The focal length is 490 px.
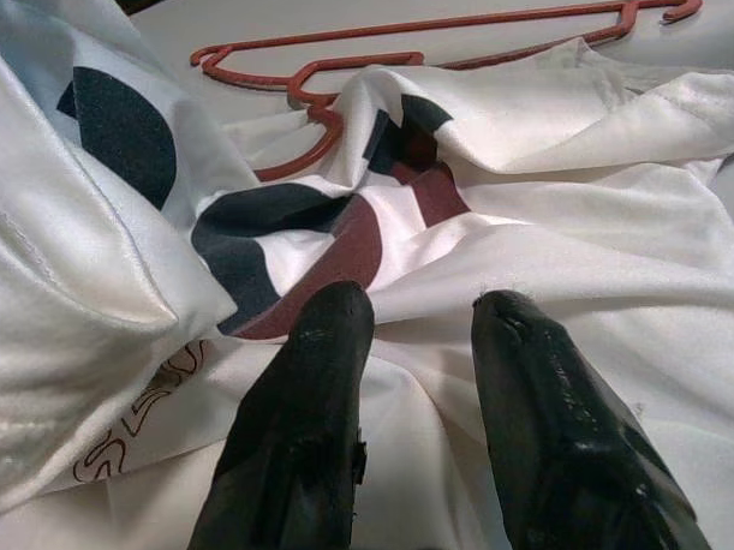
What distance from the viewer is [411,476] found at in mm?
106

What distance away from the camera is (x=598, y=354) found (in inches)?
4.39

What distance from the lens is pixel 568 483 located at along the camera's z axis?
0.060m

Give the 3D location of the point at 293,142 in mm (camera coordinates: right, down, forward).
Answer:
(-35, -63, 230)

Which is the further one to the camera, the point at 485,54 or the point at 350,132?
the point at 485,54

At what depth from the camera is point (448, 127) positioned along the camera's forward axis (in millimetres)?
174

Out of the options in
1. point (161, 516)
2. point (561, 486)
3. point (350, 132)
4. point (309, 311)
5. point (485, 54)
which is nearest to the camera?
point (561, 486)

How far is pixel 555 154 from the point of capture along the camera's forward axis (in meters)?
0.162

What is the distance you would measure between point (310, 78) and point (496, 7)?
0.138m

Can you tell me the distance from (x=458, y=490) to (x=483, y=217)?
84 mm

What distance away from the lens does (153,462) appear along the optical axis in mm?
114

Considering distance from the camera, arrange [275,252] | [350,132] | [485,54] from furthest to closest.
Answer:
[485,54] > [350,132] > [275,252]

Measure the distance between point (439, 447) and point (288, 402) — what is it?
0.183ft

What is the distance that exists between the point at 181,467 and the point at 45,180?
0.240ft

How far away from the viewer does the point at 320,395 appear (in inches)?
2.61

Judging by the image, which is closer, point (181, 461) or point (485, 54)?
point (181, 461)

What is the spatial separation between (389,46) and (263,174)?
0.180 meters

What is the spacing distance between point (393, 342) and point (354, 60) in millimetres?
251

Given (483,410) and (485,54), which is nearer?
(483,410)

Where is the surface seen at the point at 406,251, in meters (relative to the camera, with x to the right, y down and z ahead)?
(0.013, -0.007, 0.156)

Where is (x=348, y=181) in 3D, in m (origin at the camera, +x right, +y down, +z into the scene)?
(-0.007, -0.035, 0.181)

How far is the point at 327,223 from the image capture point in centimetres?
17.5

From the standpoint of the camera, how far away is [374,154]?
0.194 metres
